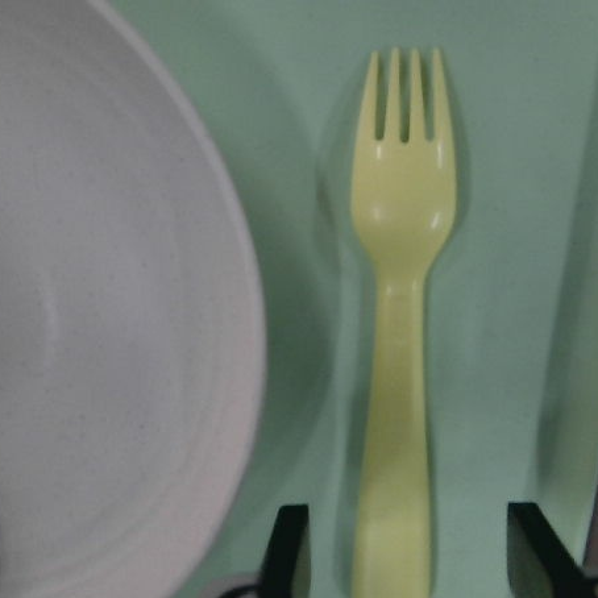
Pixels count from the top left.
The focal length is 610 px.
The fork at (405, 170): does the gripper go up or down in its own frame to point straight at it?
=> up
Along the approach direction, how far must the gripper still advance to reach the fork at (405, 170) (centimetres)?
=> 0.6
